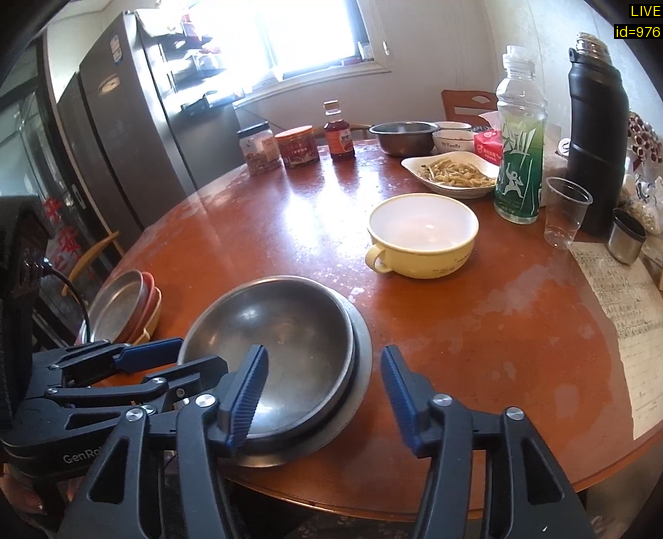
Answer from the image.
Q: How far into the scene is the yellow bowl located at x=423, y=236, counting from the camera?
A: about 26.7 cm
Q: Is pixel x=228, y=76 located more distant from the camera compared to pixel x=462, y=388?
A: yep
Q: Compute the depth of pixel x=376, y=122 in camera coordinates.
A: about 119.2 cm
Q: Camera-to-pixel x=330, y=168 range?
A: about 53.7 cm
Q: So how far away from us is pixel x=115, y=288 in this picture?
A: about 28.8 cm
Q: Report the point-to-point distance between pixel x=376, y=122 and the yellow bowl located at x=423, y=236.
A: about 126.0 cm
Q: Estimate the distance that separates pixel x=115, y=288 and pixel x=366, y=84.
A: about 141.7 cm
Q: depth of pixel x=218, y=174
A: about 115.1 cm
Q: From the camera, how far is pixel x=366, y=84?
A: about 105.3 cm
